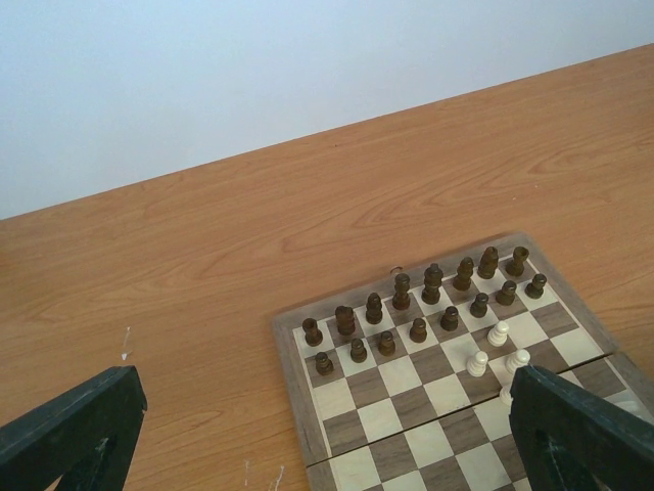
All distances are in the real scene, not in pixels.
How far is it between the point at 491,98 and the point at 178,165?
0.486 meters

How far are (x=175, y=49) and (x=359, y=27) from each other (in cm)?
23.1

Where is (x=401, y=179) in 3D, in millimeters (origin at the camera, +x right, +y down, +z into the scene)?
(103, -90, 531)

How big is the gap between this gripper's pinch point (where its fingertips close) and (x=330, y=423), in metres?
0.265

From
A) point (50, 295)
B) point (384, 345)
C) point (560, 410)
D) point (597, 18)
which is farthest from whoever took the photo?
point (597, 18)

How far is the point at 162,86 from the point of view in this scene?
19.85 inches

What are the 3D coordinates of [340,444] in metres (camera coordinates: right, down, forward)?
(0.014, 0.161, 0.324)

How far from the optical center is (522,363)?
0.323 m

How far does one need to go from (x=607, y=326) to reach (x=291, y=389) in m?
0.305

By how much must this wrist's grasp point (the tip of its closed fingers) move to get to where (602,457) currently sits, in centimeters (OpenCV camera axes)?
(4.5, 0.0, -3.1)

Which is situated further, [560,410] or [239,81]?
[239,81]

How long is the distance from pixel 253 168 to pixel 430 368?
376 millimetres

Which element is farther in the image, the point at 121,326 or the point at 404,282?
the point at 121,326

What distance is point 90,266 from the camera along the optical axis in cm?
50.9

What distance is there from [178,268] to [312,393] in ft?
0.786

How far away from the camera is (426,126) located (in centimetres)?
59.0

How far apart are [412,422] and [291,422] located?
10.9 cm

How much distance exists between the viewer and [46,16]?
1.377ft

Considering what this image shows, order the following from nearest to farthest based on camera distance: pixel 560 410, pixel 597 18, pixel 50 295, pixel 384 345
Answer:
pixel 560 410, pixel 384 345, pixel 50 295, pixel 597 18

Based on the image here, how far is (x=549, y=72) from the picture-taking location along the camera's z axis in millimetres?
633

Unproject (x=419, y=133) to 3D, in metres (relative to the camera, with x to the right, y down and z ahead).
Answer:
(0.141, -0.166, 0.582)

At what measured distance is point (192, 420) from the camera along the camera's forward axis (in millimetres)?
375

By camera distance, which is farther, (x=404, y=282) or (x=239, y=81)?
(x=239, y=81)

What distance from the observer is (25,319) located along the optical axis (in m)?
0.472

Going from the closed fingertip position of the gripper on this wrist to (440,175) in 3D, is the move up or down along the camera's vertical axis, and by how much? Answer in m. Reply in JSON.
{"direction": "up", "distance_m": 0.129}

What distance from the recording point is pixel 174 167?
596mm

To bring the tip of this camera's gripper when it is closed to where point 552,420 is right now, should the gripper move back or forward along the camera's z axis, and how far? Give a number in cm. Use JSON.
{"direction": "back", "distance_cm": 1.8}
